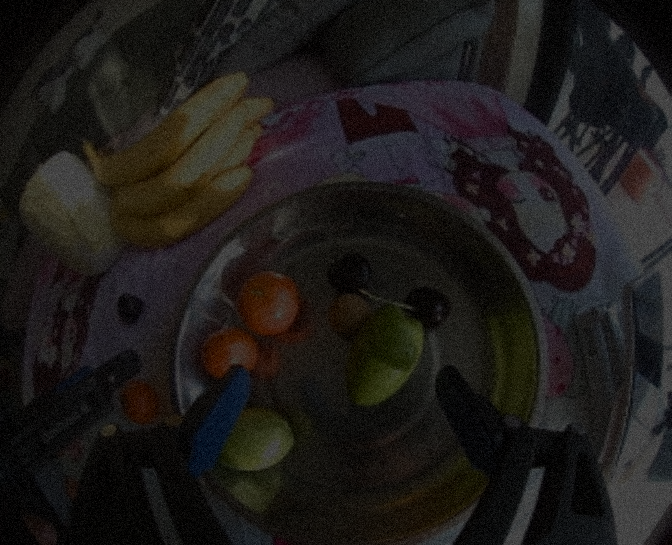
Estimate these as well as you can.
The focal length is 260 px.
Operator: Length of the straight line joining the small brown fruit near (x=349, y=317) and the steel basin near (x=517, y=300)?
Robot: Approx. 10.3 cm.
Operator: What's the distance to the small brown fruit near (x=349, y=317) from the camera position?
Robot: Approx. 14.9 cm.
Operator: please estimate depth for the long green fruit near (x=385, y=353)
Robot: Approx. 12.5 cm.
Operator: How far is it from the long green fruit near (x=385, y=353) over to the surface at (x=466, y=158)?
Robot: Approx. 20.3 cm.
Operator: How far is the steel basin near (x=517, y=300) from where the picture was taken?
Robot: Approx. 12.7 cm.
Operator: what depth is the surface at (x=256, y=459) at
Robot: Approx. 11.8 cm.
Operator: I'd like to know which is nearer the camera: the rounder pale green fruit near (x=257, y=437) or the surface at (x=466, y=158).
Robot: The rounder pale green fruit near (x=257, y=437).
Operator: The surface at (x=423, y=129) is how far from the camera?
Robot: Approx. 22.7 cm.
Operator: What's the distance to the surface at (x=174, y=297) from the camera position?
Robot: Approx. 19.6 cm.
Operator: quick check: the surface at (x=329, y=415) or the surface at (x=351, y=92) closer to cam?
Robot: The surface at (x=329, y=415).
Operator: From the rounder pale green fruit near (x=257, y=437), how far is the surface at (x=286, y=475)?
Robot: Approx. 4.3 cm.
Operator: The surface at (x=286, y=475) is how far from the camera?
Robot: Approx. 13.5 cm.
